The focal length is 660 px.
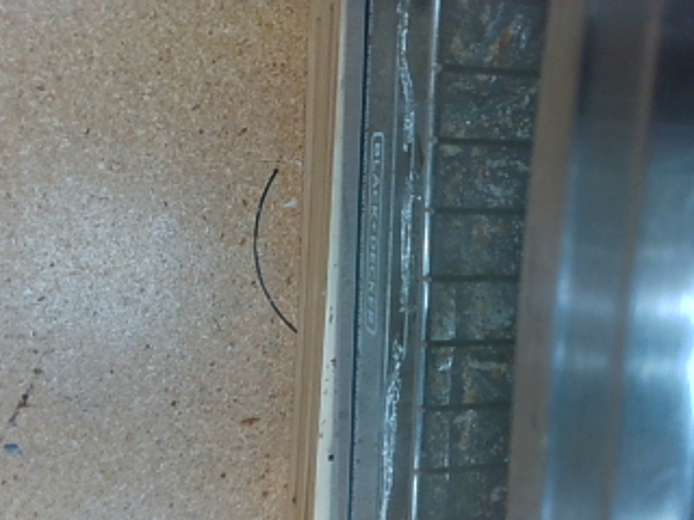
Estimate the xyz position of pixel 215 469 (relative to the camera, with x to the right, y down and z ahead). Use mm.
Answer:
(-66, 98, 309)

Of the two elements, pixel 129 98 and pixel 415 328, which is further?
pixel 129 98

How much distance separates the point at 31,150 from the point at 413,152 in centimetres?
15.7

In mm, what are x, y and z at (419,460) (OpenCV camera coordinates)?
(23, 74, 244)

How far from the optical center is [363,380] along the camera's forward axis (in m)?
0.235

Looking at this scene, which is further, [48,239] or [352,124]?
[48,239]

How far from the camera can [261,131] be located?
0.948 ft

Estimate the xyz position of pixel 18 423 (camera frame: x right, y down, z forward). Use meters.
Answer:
(-0.144, 0.071, 0.285)

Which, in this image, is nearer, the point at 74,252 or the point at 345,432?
the point at 345,432

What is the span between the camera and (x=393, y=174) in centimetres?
22.2

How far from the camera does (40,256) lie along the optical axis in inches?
10.85

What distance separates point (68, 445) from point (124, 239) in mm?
94

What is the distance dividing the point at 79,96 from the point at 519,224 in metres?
0.182

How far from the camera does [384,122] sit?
0.221 m

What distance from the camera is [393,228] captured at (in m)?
0.224

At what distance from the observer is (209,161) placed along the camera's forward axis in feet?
0.938

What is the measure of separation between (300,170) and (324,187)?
44mm

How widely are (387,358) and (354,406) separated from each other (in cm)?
2.3

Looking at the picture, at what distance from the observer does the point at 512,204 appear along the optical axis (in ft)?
0.811

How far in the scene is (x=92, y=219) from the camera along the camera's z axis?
0.913 feet

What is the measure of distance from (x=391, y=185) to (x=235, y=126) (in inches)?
3.76
